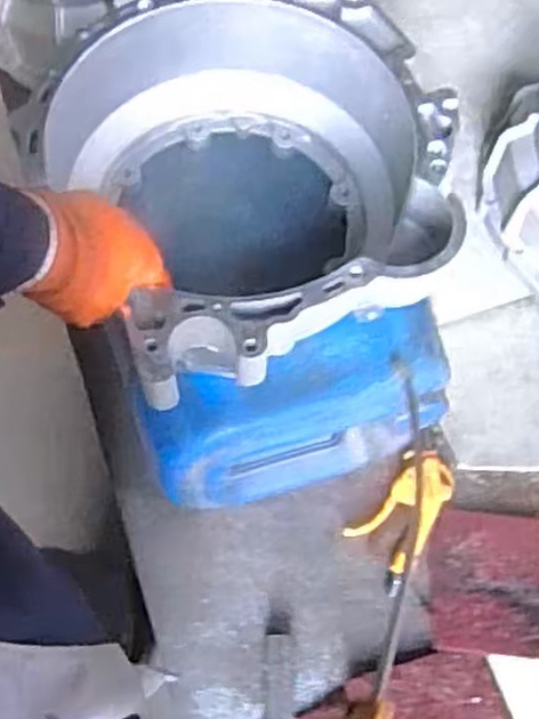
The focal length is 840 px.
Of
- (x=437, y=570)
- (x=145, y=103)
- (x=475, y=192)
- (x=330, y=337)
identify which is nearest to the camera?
(x=330, y=337)

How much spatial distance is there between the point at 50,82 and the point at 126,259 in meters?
0.209

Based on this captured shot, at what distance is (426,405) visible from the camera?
822 millimetres

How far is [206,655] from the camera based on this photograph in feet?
2.804

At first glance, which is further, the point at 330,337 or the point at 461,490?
the point at 461,490

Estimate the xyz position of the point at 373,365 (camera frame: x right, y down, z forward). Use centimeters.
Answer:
(8.9, 0.7, 72.7)

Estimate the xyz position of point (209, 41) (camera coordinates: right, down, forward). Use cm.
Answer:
(-5.5, -28.4, 78.5)

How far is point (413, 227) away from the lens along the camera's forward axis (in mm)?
700

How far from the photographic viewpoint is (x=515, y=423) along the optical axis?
0.974 m

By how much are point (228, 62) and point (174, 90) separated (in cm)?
5.7

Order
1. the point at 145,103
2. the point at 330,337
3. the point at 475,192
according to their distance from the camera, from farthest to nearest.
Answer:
1. the point at 475,192
2. the point at 145,103
3. the point at 330,337

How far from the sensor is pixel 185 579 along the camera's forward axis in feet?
2.929

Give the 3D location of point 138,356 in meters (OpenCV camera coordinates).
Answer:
(-0.093, -0.001, 0.595)

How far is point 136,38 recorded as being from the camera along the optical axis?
749 mm

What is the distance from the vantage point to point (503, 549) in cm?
90.8

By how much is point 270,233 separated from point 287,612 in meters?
0.394

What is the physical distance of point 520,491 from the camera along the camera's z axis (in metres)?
0.941

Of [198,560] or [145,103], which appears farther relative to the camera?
[198,560]

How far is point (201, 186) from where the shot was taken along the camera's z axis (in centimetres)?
84.0

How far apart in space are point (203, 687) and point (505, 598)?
1.089 feet

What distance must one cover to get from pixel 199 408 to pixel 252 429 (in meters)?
0.050

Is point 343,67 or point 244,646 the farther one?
point 244,646

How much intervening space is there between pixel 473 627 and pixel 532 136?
0.562 m
